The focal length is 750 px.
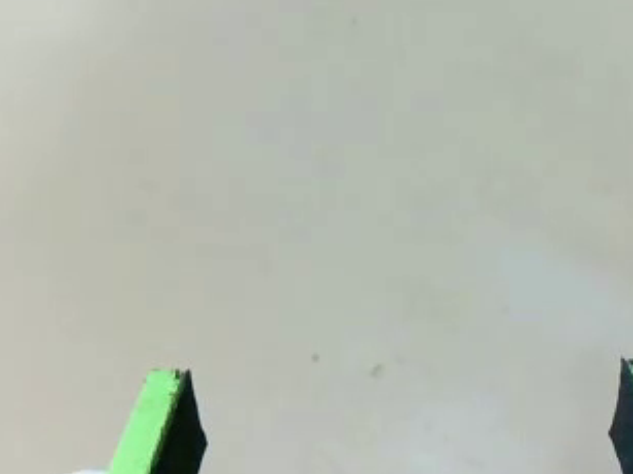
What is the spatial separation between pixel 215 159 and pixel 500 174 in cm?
13.9

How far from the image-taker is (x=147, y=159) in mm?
381

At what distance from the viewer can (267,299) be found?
1.053 ft

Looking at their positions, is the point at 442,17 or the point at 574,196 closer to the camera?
the point at 574,196

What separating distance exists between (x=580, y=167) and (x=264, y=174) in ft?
0.48

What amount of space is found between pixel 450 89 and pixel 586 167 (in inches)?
3.09

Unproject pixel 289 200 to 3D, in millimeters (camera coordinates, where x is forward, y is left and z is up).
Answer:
(344, 12, 16)

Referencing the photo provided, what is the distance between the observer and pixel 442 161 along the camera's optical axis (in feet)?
1.09

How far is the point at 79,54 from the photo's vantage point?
44.2 centimetres

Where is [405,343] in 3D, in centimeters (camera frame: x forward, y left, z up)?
(29.5, -3.5, -4.2)

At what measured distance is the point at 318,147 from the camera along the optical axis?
354mm

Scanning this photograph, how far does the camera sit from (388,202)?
1.080 feet

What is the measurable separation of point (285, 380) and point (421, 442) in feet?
0.20

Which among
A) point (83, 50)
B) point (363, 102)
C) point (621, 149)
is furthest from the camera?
point (83, 50)

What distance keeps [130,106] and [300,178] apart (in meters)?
0.12

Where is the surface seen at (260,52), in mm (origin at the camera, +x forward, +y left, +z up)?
(398, 31, 99)

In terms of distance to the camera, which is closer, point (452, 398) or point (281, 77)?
point (452, 398)

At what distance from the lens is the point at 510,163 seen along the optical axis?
12.68 inches

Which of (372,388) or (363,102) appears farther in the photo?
(363,102)

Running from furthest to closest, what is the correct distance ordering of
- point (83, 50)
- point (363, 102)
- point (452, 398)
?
1. point (83, 50)
2. point (363, 102)
3. point (452, 398)

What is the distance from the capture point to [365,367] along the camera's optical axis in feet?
0.96

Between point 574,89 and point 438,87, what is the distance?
0.214 ft

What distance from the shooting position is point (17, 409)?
0.33 metres
